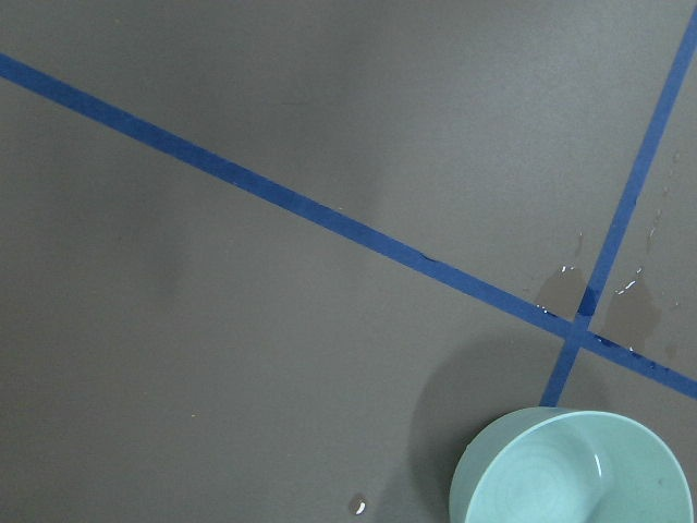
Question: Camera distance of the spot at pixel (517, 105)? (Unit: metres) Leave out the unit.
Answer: 0.272

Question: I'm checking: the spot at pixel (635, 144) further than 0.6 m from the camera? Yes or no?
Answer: No

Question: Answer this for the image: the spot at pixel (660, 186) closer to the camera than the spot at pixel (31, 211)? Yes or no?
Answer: No

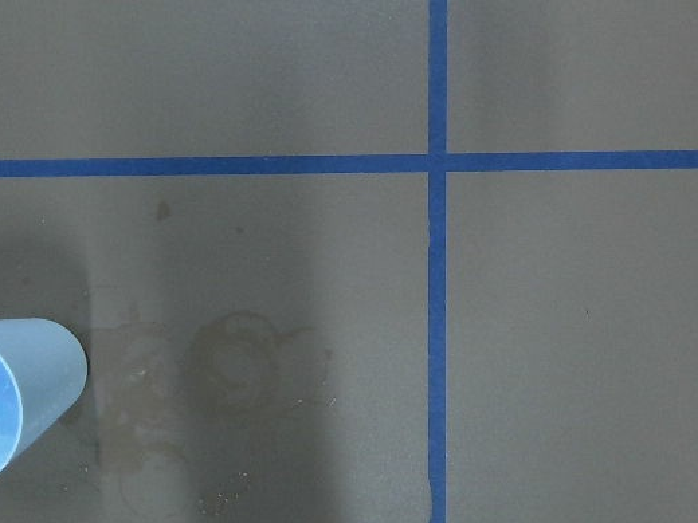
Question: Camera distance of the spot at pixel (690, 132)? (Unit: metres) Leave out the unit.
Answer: 0.331

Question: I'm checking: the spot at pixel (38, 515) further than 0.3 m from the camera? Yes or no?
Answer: Yes

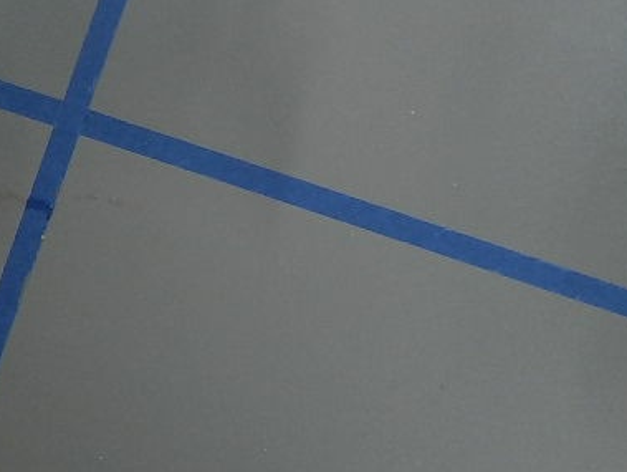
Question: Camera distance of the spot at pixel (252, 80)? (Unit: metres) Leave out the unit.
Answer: 0.285

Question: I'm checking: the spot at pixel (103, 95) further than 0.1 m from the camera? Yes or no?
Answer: Yes

